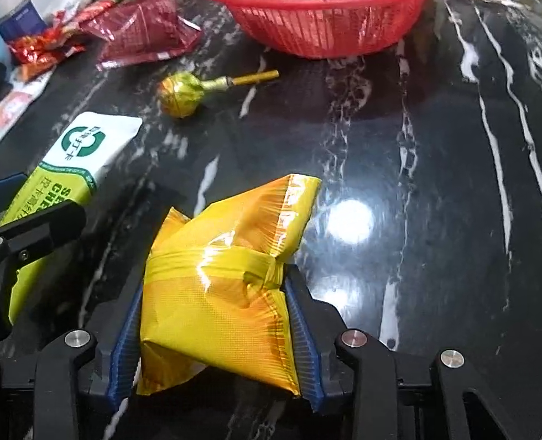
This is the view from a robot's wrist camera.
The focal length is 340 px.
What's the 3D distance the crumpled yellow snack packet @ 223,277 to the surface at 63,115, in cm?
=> around 24 cm
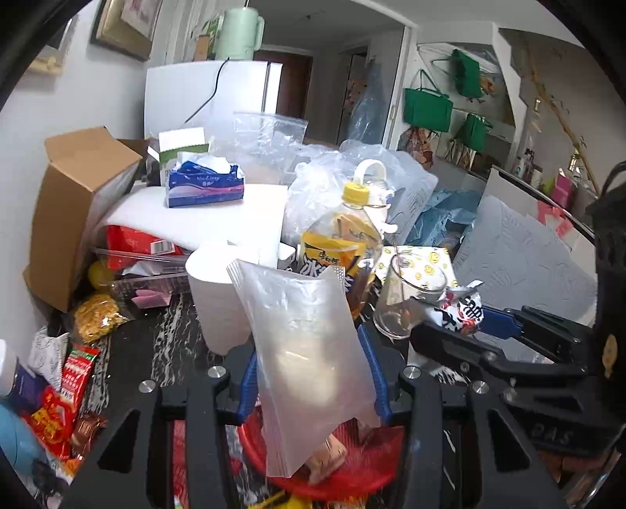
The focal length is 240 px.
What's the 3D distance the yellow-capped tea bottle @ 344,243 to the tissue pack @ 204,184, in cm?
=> around 27 cm
